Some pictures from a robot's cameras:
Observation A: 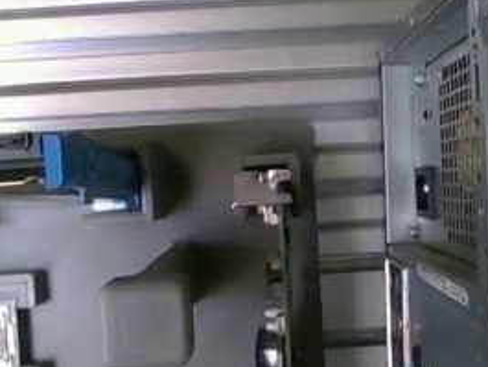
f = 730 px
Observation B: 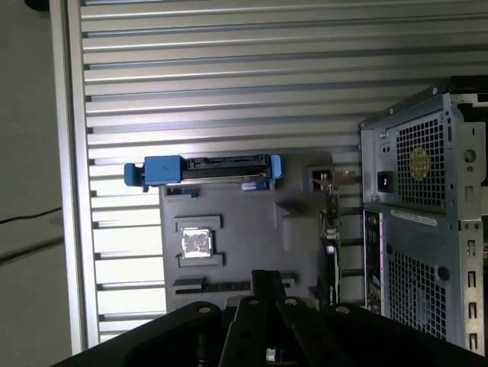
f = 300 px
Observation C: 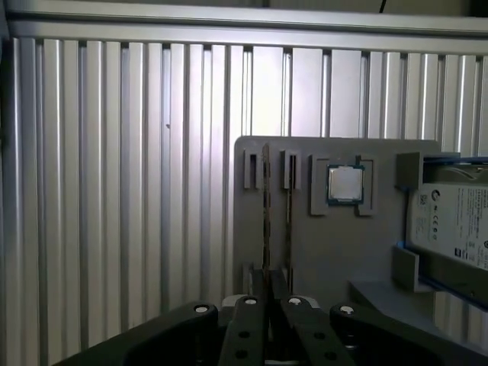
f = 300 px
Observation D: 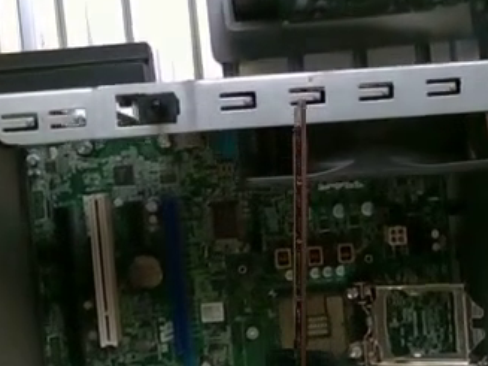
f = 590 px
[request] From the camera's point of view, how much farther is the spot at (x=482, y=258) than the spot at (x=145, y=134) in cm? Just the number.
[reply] 13.4
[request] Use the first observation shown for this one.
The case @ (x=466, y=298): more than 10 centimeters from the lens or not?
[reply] Yes.
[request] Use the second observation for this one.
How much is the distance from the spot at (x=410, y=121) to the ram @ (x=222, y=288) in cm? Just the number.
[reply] 27.3
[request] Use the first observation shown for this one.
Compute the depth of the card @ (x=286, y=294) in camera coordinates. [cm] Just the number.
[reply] 29.7
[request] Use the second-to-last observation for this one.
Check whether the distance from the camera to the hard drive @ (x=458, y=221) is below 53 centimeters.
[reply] Yes.
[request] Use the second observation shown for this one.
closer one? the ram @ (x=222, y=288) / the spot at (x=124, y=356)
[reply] spot at (x=124, y=356)
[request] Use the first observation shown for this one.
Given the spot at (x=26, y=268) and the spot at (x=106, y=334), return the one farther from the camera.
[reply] spot at (x=26, y=268)
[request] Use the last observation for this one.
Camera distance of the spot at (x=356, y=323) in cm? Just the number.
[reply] 34.9
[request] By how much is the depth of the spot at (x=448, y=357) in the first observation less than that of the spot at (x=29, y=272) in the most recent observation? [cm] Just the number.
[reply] 7.6
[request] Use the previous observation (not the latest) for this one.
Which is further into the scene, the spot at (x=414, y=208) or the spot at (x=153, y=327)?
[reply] spot at (x=414, y=208)
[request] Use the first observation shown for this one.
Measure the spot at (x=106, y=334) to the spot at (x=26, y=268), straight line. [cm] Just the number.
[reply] 15.0
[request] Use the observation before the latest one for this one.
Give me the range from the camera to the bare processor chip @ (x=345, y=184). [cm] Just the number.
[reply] 28.3
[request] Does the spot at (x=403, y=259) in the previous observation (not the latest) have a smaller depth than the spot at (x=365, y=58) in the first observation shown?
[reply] Yes.
